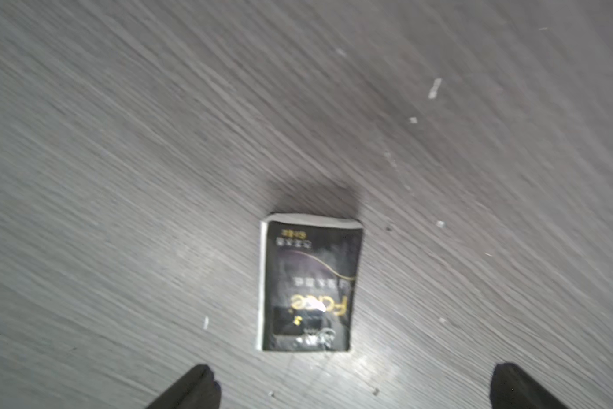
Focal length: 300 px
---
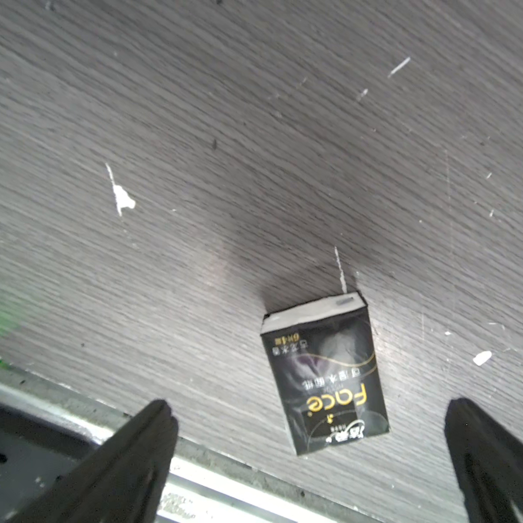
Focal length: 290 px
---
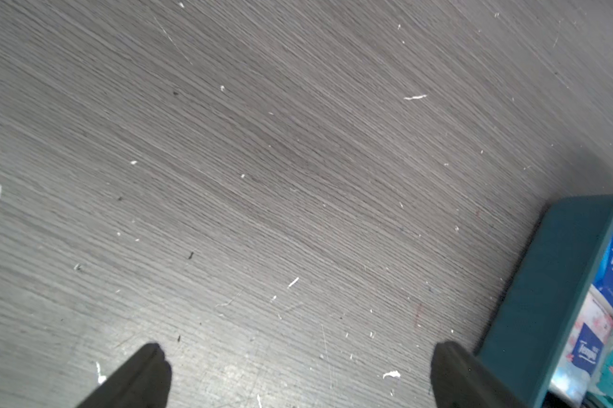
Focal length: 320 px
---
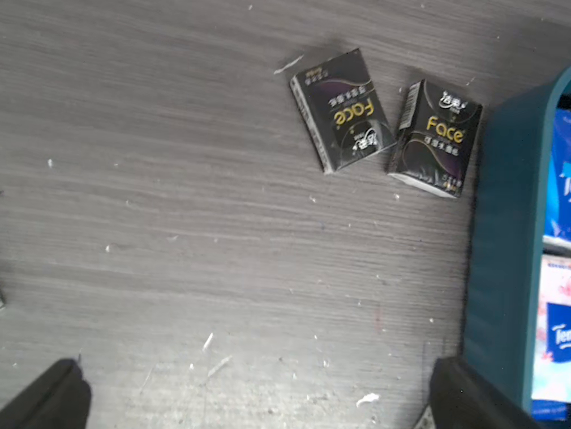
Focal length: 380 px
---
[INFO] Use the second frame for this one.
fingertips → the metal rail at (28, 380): 5.7in.
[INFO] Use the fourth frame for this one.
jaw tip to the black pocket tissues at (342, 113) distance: 6.8in.
